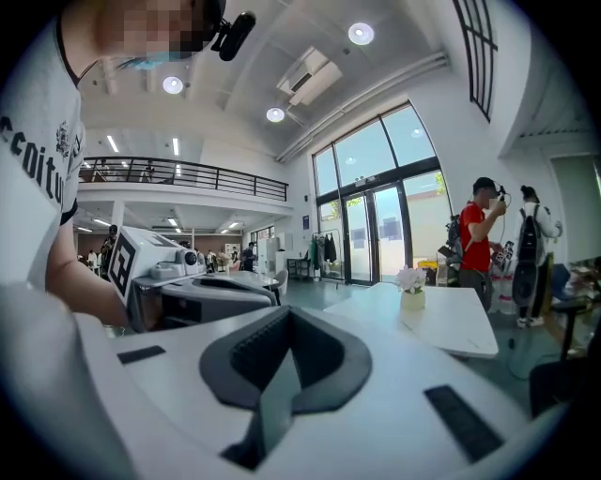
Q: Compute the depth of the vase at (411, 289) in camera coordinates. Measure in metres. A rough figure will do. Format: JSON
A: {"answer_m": 0.5}
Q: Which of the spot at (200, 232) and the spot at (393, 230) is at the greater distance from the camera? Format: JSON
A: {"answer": "spot at (200, 232)"}
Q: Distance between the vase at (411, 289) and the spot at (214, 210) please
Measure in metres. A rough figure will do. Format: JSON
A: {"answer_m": 5.0}
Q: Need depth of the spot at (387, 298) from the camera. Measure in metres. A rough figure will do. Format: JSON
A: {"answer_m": 0.7}
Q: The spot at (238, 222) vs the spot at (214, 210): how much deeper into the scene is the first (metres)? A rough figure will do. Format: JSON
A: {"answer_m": 1.5}
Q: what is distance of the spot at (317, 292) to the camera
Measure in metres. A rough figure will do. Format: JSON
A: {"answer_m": 3.3}
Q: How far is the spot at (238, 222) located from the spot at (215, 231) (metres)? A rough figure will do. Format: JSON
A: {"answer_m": 1.1}
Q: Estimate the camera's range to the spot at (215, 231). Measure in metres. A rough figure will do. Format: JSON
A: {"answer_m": 5.6}
